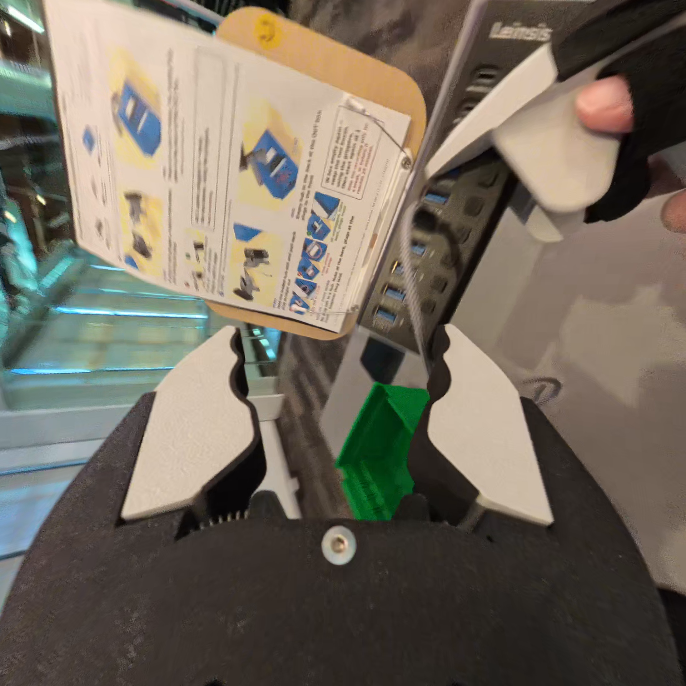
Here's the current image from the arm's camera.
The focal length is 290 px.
Is the spot at 535,209 or the spot at 331,511 the nearer one? Reply in plain English. The spot at 535,209 is closest.
How far into the scene is the spot at 467,61, counting from the camera? Reply in plain English. Roughly 5.3 in from the viewpoint.
Determine the additional camera distance of the spot at 21,501 over the spot at 495,239. Reply in plain English. The spot at 21,501 is farther by 76.6 in.
How far away from the viewer does the spot at 669,233 sit? Reply in plain English. The camera is 9.7 in from the spot at 669,233.
Work out how far the spot at 124,399 is from the camera's viewpoint. Reply in plain English. It's about 119.4 in away.
How far would I have to move to get from the spot at 495,239 to the spot at 467,61 in a straight line? Reply in plain English. 11.4 in
